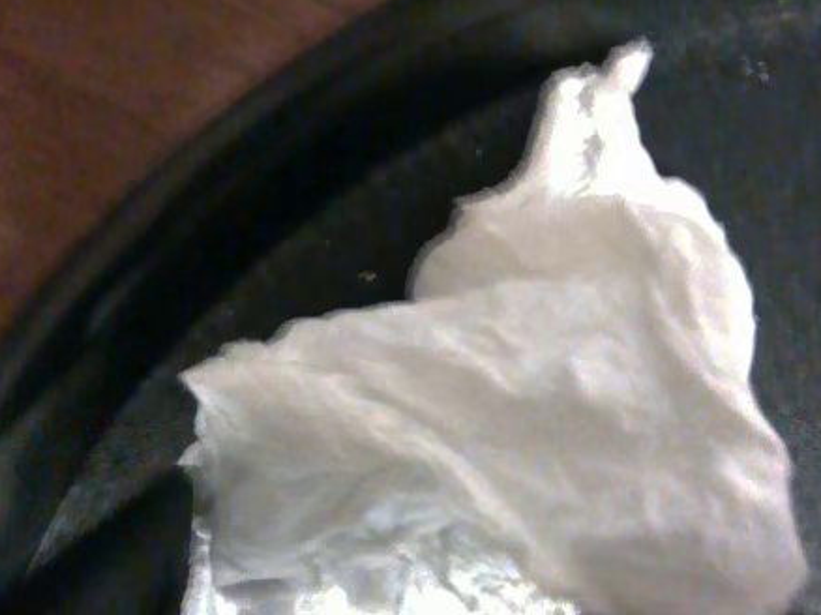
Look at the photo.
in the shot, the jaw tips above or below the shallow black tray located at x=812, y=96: below
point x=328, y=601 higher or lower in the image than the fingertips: lower
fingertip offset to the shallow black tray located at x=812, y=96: right: 69 mm / up: 57 mm / forward: 29 mm
